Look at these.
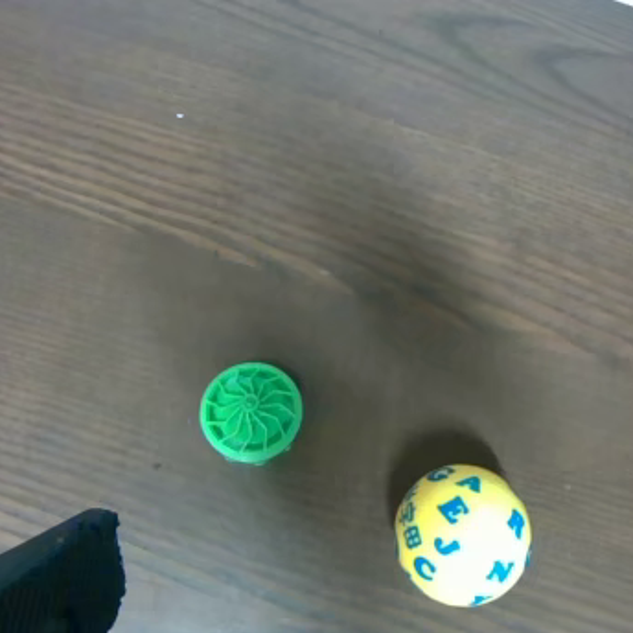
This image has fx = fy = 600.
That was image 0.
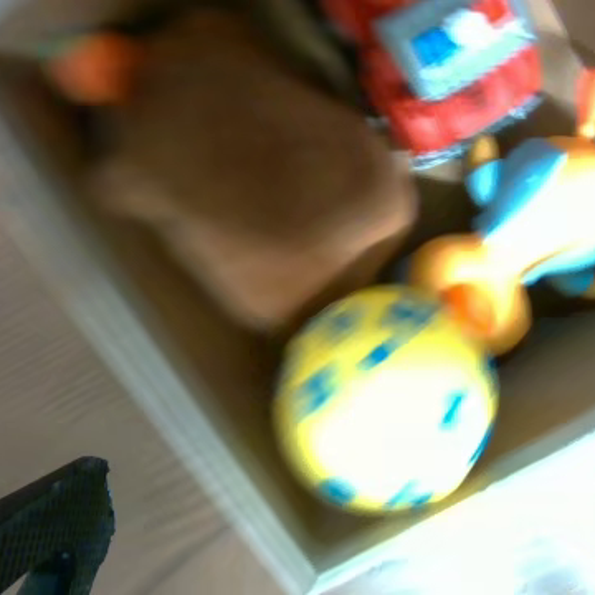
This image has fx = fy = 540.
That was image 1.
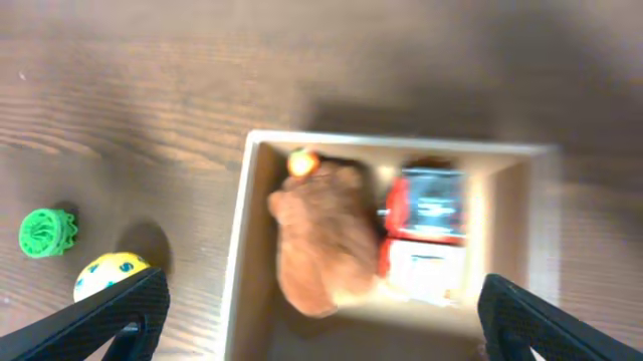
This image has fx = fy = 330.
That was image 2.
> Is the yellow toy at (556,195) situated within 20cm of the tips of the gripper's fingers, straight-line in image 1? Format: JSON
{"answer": true}
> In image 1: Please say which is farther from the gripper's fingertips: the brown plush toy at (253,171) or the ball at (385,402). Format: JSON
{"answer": "brown plush toy"}
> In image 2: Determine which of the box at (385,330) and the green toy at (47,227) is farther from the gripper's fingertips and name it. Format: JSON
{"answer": "green toy"}
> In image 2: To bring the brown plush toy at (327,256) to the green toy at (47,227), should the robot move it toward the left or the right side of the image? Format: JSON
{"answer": "left"}
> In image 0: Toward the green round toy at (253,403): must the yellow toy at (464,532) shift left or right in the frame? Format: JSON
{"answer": "left"}
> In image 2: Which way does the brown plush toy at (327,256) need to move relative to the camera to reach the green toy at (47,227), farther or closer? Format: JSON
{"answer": "farther"}
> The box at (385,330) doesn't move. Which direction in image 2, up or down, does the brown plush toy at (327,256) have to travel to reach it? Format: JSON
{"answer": "down"}
